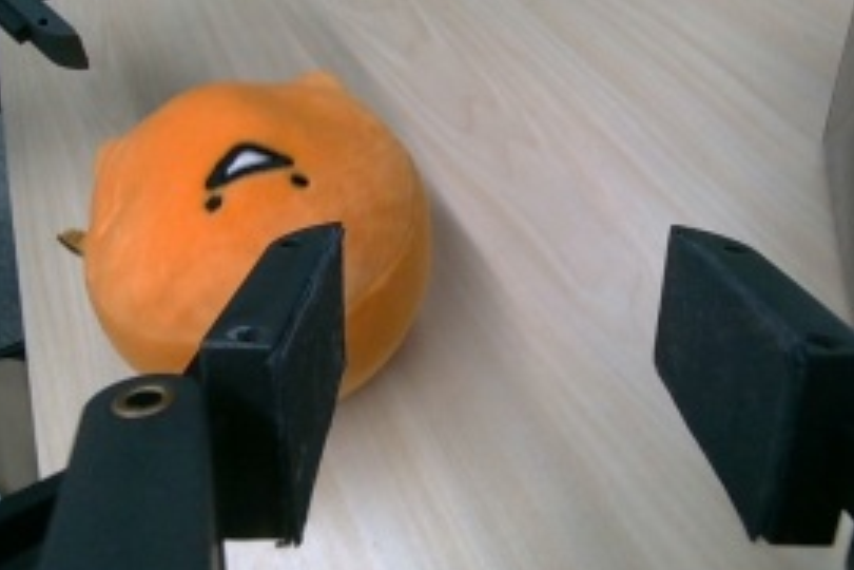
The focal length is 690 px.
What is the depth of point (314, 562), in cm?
23.7
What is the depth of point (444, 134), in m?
0.36
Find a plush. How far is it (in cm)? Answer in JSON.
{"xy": [251, 163], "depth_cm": 21.4}
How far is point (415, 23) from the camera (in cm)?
43.0
